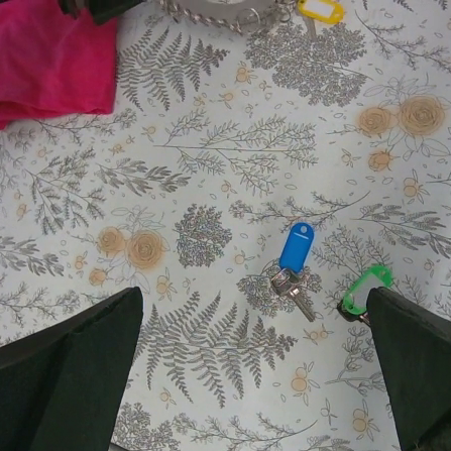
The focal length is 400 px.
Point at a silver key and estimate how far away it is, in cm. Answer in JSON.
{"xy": [285, 282], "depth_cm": 35.4}
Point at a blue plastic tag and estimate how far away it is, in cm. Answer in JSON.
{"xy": [302, 234], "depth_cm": 34.8}
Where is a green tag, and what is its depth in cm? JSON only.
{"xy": [378, 276], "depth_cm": 33.7}
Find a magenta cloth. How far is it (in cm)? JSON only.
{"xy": [33, 61], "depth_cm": 42.9}
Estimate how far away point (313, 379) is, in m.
0.336
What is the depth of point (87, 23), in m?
0.426
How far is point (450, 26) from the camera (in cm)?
36.3
